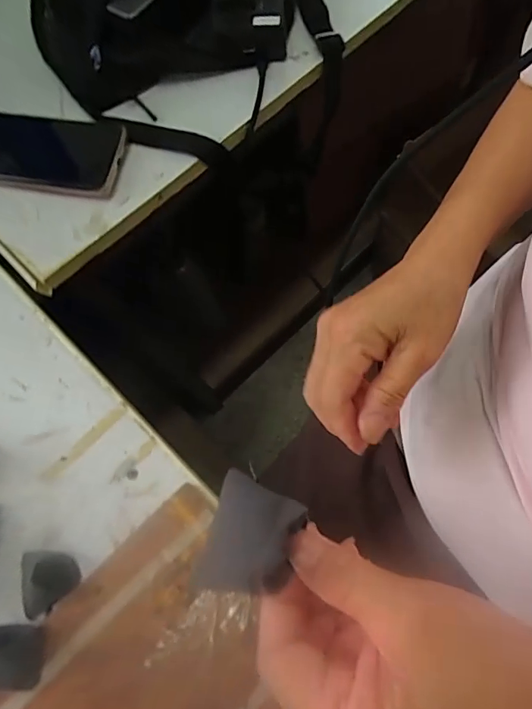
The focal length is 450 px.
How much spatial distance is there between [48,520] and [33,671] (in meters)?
0.09

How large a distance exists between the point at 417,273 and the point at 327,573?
15.4 centimetres

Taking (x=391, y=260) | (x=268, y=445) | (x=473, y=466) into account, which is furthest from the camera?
(x=268, y=445)

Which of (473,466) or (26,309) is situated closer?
(473,466)

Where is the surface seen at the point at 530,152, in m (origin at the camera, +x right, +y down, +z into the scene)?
(0.168, -0.127, 0.261)

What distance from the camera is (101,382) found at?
1.253ft

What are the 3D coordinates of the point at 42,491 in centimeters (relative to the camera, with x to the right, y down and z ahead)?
(-16.1, 10.3, 35.8)

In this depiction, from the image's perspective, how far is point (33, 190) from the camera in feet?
1.45

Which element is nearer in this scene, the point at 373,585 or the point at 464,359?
the point at 373,585

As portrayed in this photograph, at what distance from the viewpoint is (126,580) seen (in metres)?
0.32

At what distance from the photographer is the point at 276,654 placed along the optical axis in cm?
15.7

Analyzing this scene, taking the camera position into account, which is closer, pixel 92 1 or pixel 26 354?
pixel 26 354

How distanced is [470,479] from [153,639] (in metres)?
0.23

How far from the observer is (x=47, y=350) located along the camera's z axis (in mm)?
397

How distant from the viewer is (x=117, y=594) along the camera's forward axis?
0.32 metres

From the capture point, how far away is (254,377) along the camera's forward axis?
1.15 m

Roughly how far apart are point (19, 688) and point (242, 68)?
539 mm

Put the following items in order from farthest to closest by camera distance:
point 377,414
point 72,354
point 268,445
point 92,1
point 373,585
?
point 268,445, point 92,1, point 72,354, point 377,414, point 373,585

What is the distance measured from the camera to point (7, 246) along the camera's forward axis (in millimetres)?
427

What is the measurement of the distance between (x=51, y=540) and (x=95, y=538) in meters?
0.03

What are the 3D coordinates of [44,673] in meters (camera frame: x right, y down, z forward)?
(-0.138, 0.205, 0.309)

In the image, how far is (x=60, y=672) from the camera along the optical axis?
12.10 inches

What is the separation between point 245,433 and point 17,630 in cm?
79.8
